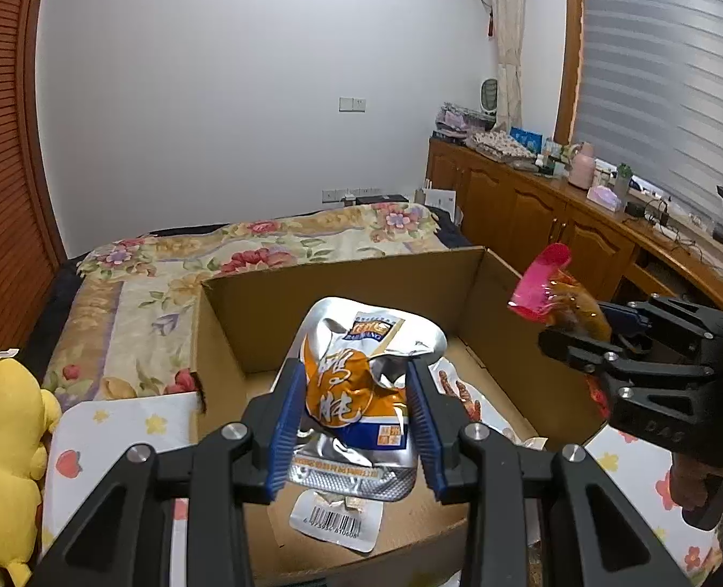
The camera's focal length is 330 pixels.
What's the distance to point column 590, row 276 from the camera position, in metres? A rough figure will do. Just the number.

1.19

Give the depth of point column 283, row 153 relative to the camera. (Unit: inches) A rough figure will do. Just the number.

71

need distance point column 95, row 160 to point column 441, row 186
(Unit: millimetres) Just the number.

2222

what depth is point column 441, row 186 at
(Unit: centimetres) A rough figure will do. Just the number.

211

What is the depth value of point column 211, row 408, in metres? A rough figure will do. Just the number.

0.19

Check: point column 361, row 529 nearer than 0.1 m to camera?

no

